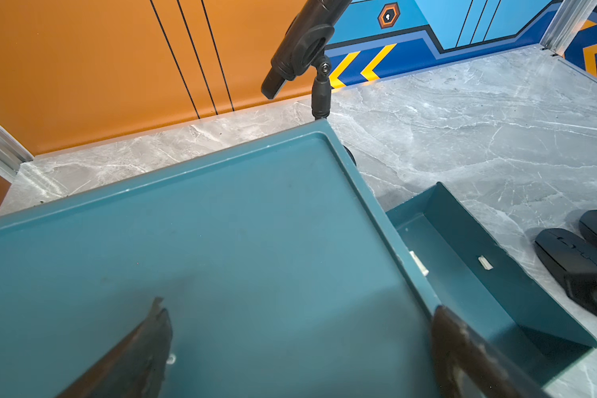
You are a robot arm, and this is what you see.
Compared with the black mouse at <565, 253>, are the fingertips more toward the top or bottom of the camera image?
bottom
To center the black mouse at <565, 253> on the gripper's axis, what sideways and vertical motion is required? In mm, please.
right by 306mm, down by 134mm
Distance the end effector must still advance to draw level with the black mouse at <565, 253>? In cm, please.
17.5cm
